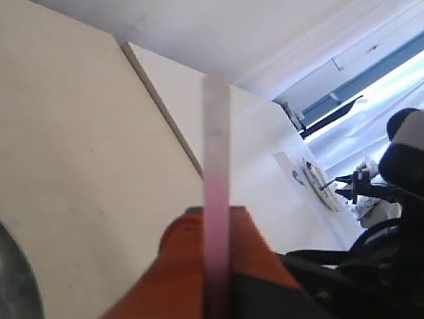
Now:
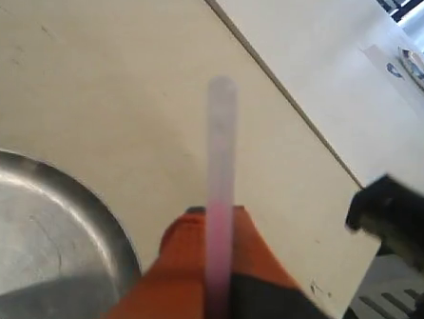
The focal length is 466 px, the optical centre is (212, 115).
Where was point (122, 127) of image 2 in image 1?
[42, 169]
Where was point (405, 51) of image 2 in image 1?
[308, 164]
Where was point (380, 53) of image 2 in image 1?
[287, 160]
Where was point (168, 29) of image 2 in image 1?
[101, 92]
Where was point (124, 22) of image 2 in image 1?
[59, 75]
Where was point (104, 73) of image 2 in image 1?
[32, 115]
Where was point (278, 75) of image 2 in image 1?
[197, 156]
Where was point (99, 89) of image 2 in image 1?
[25, 129]
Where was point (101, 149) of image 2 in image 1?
[17, 186]
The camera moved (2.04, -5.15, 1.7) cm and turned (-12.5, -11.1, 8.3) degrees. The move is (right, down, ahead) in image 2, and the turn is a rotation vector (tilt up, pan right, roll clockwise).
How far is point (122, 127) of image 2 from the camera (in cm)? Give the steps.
Match in image 1: (42, 169)
Lens distortion: small
With the camera's turn undone = (42, 169) rotated by (12.5, 11.1, -8.3) degrees = (141, 83)
Parallax in y = 83 − 127 = -44 px
Pixels from centre = 83 − 115 = -32 px
Depth = (focal length × move down − pixels from centre × move ahead) ÷ parallax = (466 × (-5.15) − (-32) × 1.7) ÷ (-44) = (-2399.9 − (-54.4)) ÷ (-44) = -2345.5 ÷ (-44) = 53.3 cm
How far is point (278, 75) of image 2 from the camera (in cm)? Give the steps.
Match in image 1: (197, 156)
Lens distortion: small
With the camera's turn undone = (197, 156) rotated by (12.5, 11.1, -8.3) degrees = (287, 49)
Parallax in y = 49 − 75 = -26 px
Pixels from centre = 49 − 115 = -66 px
Depth = (focal length × move down − pixels from centre × move ahead) ÷ parallax = (466 × (-5.15) − (-66) × 1.7) ÷ (-26) = (-2399.9 − (-112.2)) ÷ (-26) = -2287.7 ÷ (-26) = 88.0 cm
